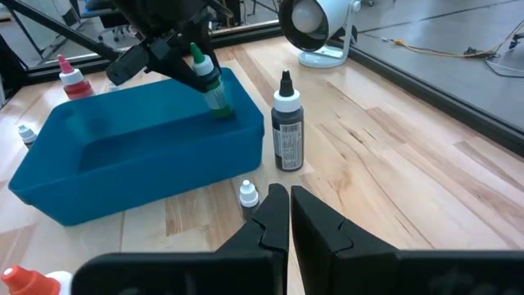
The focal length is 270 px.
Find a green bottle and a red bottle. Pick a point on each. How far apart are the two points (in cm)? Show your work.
Green bottle: pixel (215, 97), depth ~ 39.1 cm
Red bottle: pixel (77, 86), depth ~ 39.2 cm
Gap in the image plane ~ 20.7 cm
Depth gap = 39.2 - 39.1 = 0.1 cm
Straight-line distance = sqrt(gap in the image plane**2 + depth gap**2) = sqrt(20.7**2 + 0.1**2) = 20.7 cm
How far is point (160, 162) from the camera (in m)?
0.269
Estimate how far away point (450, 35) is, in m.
2.961
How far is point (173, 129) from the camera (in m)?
0.417
